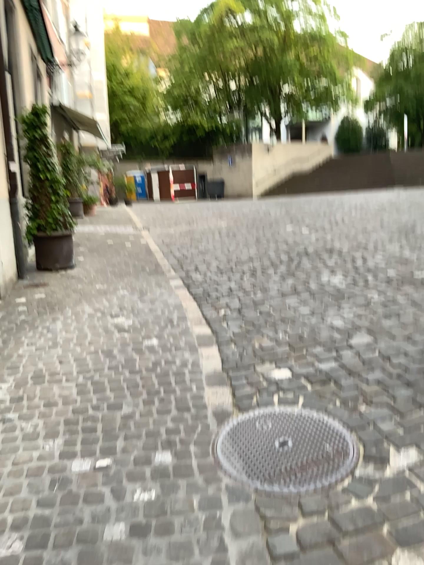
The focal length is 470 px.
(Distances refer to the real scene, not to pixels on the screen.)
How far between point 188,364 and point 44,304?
2.12m

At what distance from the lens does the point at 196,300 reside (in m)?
4.91

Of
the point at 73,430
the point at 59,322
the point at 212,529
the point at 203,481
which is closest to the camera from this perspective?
the point at 212,529

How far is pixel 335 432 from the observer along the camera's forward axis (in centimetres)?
248

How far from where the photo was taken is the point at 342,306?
14.6 ft

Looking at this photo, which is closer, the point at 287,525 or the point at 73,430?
the point at 287,525

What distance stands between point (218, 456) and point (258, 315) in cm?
217

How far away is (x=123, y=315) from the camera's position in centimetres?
442

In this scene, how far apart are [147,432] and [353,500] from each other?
1096 mm

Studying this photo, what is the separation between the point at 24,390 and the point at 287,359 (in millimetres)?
1789

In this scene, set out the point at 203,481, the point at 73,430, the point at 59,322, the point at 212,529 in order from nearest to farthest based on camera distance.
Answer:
the point at 212,529 < the point at 203,481 < the point at 73,430 < the point at 59,322

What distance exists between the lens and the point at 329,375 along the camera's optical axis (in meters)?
3.13

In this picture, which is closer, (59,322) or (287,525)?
(287,525)

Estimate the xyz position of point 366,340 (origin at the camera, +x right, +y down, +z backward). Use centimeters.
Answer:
(118, 46, -363)

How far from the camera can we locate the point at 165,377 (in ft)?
10.4

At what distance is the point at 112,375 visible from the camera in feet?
10.4

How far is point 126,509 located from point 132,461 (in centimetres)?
33

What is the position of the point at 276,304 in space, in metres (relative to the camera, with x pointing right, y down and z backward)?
(0.63, 0.24, -4.68)

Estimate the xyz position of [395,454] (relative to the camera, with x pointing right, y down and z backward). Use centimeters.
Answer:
(88, 84, -227)

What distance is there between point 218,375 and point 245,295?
1.85 meters

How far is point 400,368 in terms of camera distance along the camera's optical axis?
311 cm

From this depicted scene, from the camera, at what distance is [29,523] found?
1.91m
